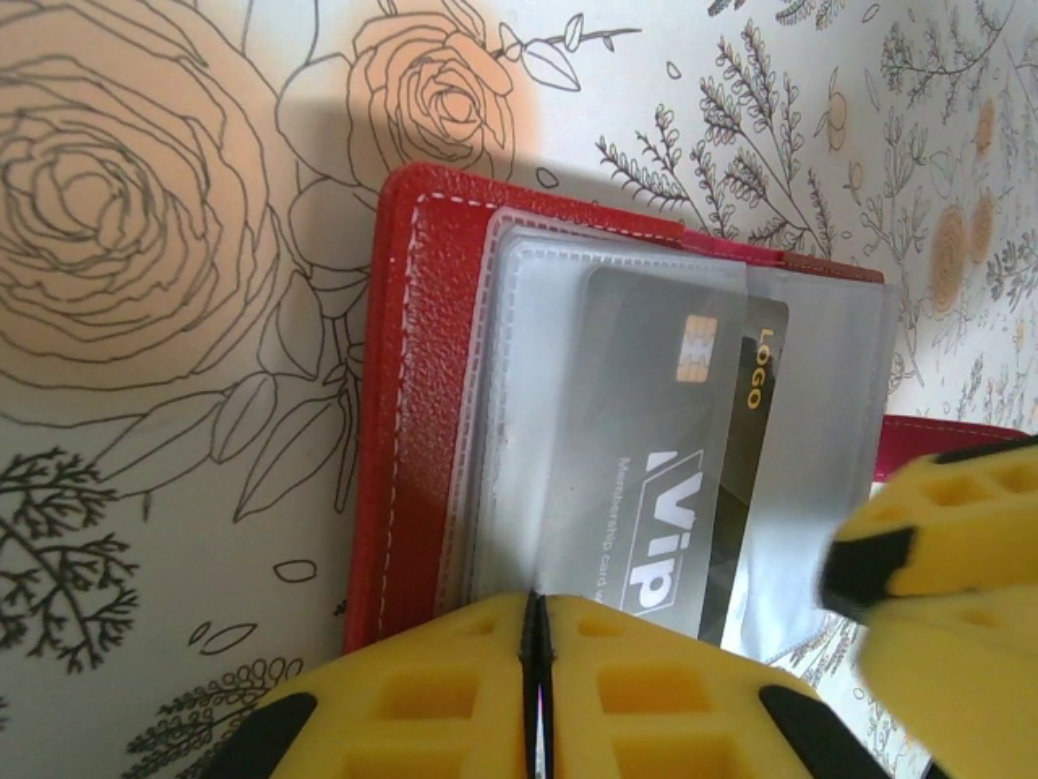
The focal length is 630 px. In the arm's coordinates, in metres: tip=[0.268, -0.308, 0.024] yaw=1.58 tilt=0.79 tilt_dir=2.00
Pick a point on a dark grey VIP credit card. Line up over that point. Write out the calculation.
Dark grey VIP credit card: at (654, 385)
Where the gripper would land: (493, 598)
Offset right in the image ≈ 0.022 m
Offset up in the image ≈ 0.033 m
Image right, in the arm's axes = (cos(yaw), sin(yaw)) = (cos(1.58), sin(1.58)) = (-0.009, 1.000)
Image up, in the arm's axes = (-sin(yaw), cos(yaw)) = (-1.000, -0.009)
Move = offset right * image right + offset up * image up = 0.022 * (-0.009, 1.000) + 0.033 * (-1.000, -0.009) = (-0.033, 0.022) m
Goal = tip + move = (0.268, -0.308) + (-0.033, 0.022) = (0.235, -0.286) m
Distance to move = sqrt((-0.033)^2 + 0.022^2) = 0.040 m
Lined up before the move (within 0.02 m)? 0.040 >= 0.02, so no
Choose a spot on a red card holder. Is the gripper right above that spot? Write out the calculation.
Red card holder: at (433, 210)
Where the gripper would land: (493, 598)
Offset right in the image ≈ -0.018 m
Offset up in the image ≈ 0.057 m
Image right, in the arm's axes = (cos(yaw), sin(yaw)) = (cos(1.58), sin(1.58)) = (-0.009, 1.000)
Image up, in the arm's axes = (-sin(yaw), cos(yaw)) = (-1.000, -0.009)
Move = offset right * image right + offset up * image up = -0.018 * (-0.009, 1.000) + 0.057 * (-1.000, -0.009) = (-0.057, -0.019) m
Goal = tip + move = (0.268, -0.308) + (-0.057, -0.019) = (0.211, -0.327) m
Distance to move = sqrt((-0.057)^2 + (-0.019)^2) = 0.060 m
Lined up (within 0.02 m)? 0.060 >= 0.02, so no
